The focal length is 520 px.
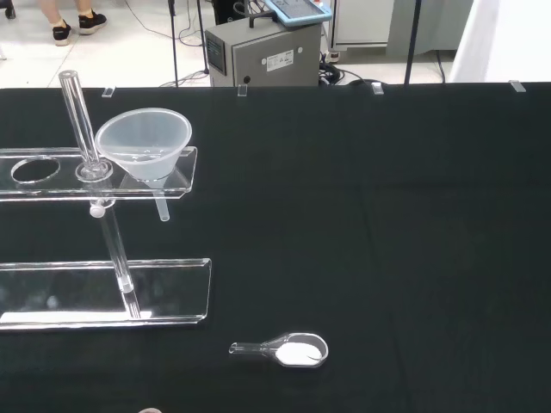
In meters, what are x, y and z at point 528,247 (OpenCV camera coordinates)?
(0.334, 0.054, 0.710)

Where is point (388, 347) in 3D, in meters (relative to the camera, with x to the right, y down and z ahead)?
(0.123, 0.156, 0.587)

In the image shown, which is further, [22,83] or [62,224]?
[22,83]

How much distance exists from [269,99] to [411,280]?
0.50 meters

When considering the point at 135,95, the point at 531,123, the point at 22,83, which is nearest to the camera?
the point at 531,123

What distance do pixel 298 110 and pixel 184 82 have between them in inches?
64.72

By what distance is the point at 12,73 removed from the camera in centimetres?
258.0

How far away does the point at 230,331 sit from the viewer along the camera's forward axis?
601 millimetres

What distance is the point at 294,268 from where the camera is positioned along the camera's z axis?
676 mm

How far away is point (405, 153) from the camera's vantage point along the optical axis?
34.53 inches

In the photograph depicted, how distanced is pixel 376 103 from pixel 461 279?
44.7 centimetres

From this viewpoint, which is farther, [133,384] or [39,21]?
[39,21]

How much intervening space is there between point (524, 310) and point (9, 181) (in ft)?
1.90

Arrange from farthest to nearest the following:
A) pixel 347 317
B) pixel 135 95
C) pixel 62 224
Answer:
pixel 135 95 → pixel 62 224 → pixel 347 317

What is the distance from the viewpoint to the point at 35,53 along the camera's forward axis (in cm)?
275.1

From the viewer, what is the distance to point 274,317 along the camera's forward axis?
616 mm

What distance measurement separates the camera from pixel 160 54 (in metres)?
2.75

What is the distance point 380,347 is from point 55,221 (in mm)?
474

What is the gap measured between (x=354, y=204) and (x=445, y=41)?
64.85 inches

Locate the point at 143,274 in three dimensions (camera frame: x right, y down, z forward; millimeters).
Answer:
(-170, 84, 666)

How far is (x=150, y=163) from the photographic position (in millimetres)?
481

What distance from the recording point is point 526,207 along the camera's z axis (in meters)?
0.77

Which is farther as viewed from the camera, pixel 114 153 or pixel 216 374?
pixel 216 374
